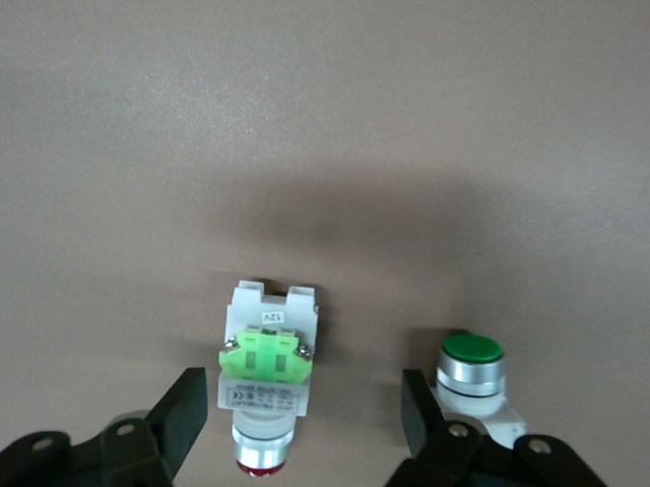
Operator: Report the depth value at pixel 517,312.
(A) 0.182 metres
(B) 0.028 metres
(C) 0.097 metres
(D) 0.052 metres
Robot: (A)
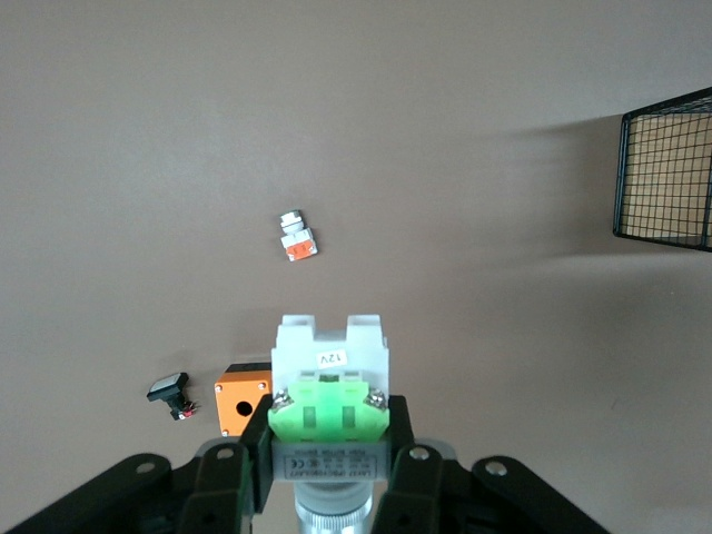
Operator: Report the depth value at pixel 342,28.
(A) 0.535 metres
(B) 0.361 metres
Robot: (A)
